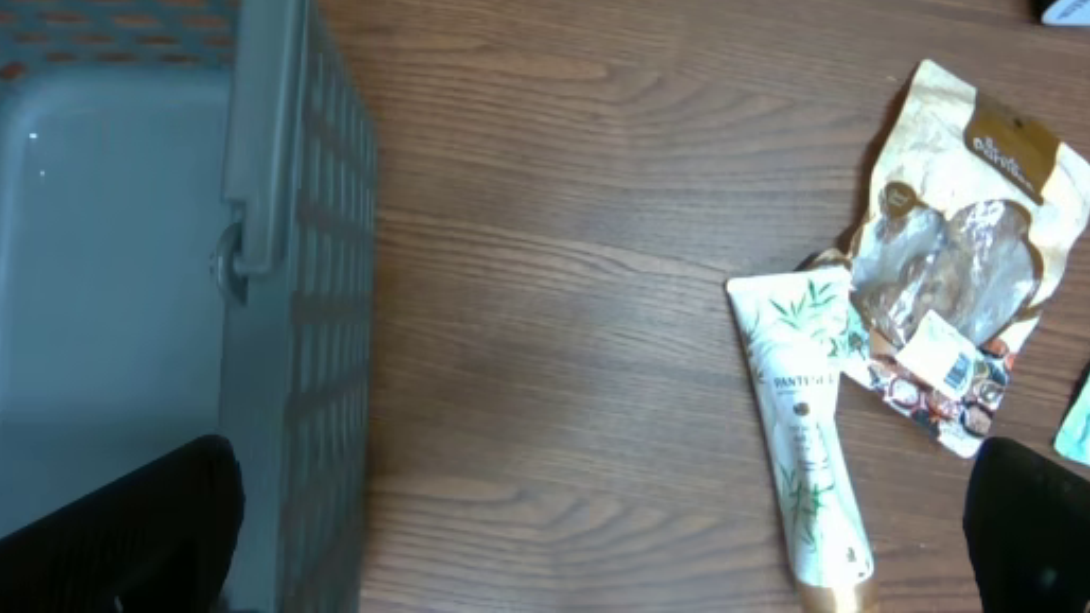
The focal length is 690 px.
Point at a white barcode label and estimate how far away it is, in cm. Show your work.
Position in the image: (940, 355)
Endpoints: (913, 335), (971, 378)
Apparent size = √((971 - 913)² + (378 - 335)²) = 72 px
Physical size ≈ 4.7 cm
Distance from the camera = focal length × physical size / apparent size = 690 × 4.7 / 72 = 45.0 cm
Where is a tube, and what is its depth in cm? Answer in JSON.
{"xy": [804, 334], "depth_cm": 43.0}
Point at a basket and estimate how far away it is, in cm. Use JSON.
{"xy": [145, 164], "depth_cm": 44.0}
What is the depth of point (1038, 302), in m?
0.45
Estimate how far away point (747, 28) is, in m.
0.48
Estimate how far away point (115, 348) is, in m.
0.43
